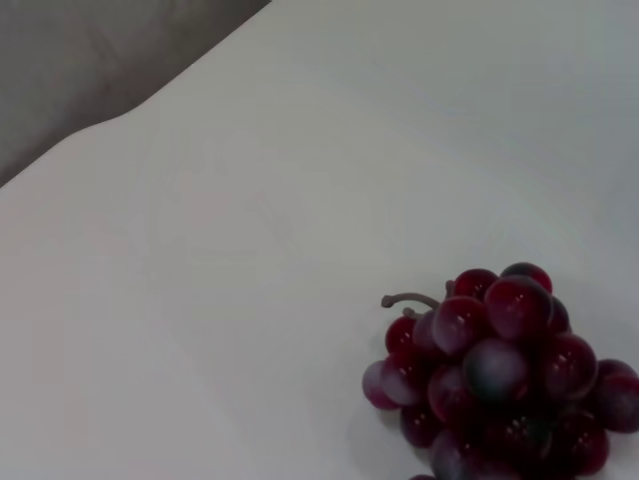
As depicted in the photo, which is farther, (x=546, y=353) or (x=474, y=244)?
(x=474, y=244)

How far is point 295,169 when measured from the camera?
1.038ft

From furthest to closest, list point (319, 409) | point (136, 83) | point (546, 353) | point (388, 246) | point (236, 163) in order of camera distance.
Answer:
point (136, 83), point (236, 163), point (388, 246), point (319, 409), point (546, 353)

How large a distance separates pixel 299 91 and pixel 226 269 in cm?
12.0

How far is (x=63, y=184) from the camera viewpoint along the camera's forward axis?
365 millimetres

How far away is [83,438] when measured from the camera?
26.4cm

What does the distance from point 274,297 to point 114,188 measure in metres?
0.134

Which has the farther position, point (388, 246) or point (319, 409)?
point (388, 246)

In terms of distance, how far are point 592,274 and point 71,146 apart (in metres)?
0.305

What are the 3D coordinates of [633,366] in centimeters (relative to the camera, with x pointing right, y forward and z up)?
(11.2, 21.5, -4.3)

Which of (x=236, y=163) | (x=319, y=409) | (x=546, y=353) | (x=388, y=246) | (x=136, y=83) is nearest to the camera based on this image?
(x=546, y=353)

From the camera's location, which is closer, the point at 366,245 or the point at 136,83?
the point at 366,245

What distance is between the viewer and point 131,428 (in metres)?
0.260

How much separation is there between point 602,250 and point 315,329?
0.120m

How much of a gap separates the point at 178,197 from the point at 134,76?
0.127m

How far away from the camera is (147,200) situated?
0.337 meters

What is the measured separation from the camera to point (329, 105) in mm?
336

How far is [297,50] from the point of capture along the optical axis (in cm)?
37.1

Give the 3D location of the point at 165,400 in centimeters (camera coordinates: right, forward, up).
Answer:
(-6.3, 26.3, -6.8)

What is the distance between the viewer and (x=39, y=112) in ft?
1.276

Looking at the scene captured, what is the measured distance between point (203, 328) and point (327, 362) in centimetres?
6.4

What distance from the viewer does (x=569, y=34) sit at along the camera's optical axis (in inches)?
12.23

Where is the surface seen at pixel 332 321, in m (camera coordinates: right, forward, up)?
(0.009, 0.260, -0.034)
